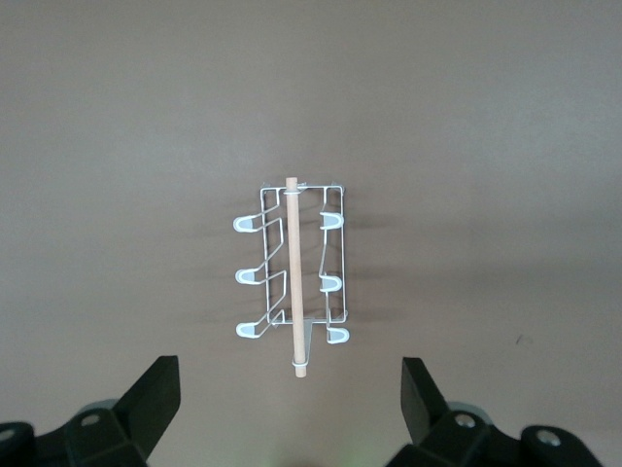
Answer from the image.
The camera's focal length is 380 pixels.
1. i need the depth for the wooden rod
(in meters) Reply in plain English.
The depth is 0.439 m.
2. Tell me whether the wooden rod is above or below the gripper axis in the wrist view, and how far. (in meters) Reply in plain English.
I'd say 0.102 m up.
